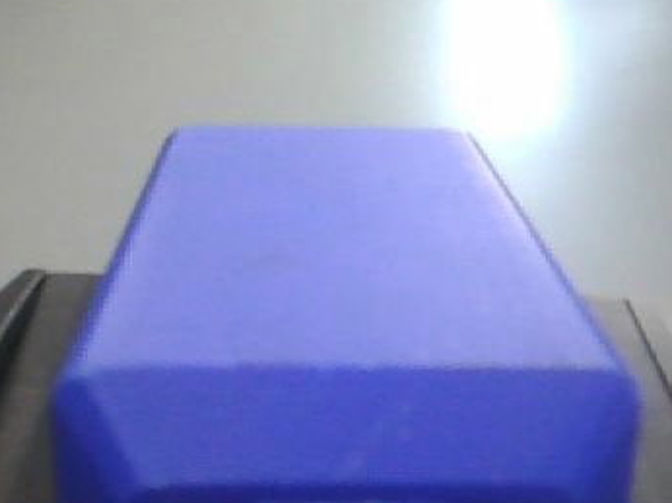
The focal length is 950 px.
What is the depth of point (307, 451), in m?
0.068
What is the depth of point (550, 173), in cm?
185.3
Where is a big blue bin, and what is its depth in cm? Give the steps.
Position in the image: (346, 406)
Edges: (55, 391), (636, 391)
Apparent span = 636 − 55 = 581 px
True span ≈ 4.4 cm
Distance = focal length × true span / apparent span = 950 × 4.4 / 581 = 7.2 cm
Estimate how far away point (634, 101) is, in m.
2.060
